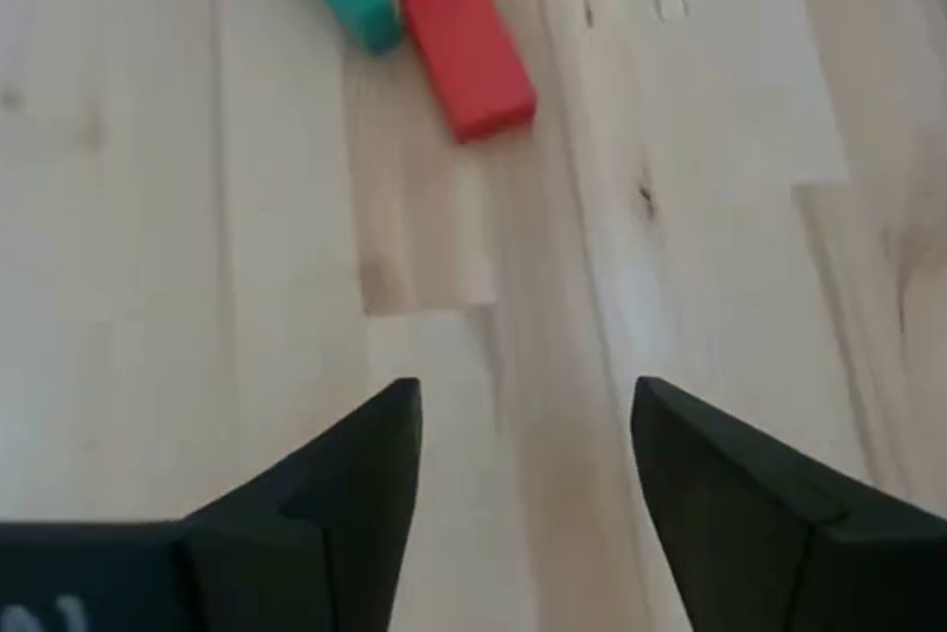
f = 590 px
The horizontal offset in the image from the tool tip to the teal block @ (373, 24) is 1.8 in left.
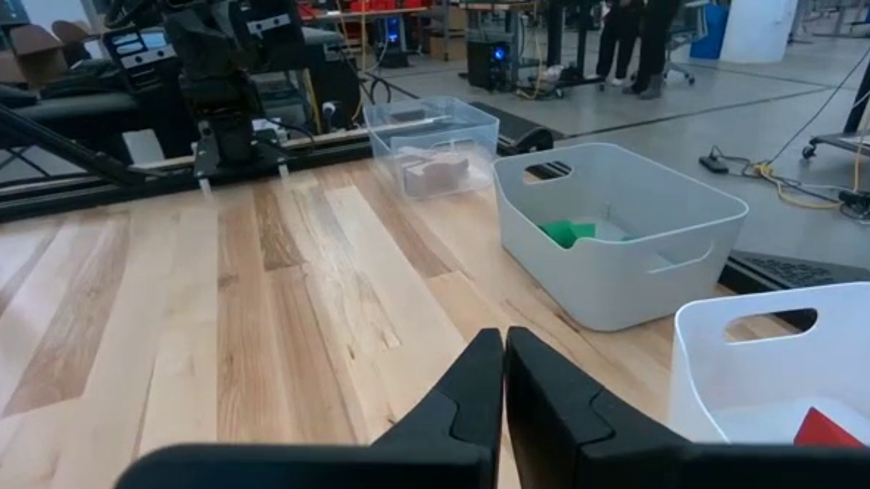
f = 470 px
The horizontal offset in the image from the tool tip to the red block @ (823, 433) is 6.8 in right.
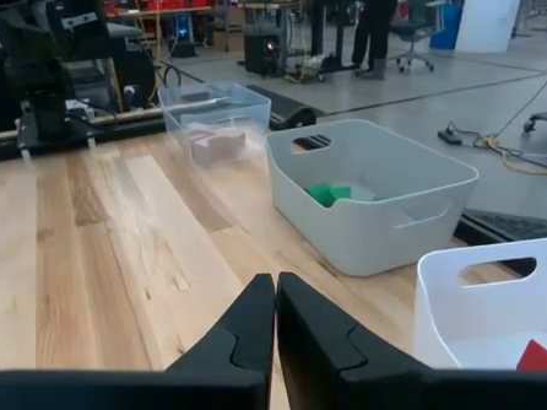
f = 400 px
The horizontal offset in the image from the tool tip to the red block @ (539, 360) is 6.7 in right.
